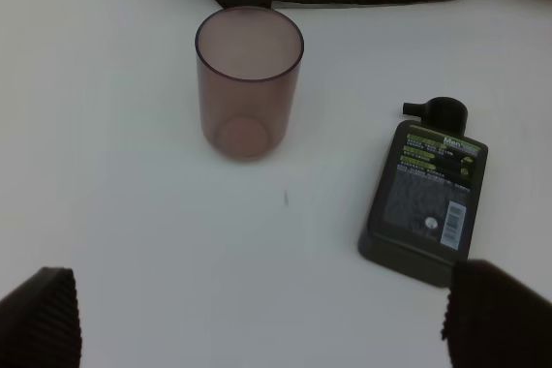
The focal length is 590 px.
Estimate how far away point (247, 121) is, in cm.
39.0
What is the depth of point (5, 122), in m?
0.446
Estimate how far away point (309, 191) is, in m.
0.426
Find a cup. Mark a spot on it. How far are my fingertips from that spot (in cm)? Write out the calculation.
Where the fingertips would meet: pixel (263, 283), depth ≈ 12.4 cm
Cup: pixel (249, 47), depth ≈ 41.3 cm
Forward = object depth − fingertip depth = 41.3 − 12.4 = 28.9 cm
Right of the fingertips ≈ -0.2 cm
Down from the fingertips ≈ -9.5 cm
Total distance = √(forward² + right² + down²) = √(28.9² + (-0.2)² + (-9.5)²) = 30.4 cm
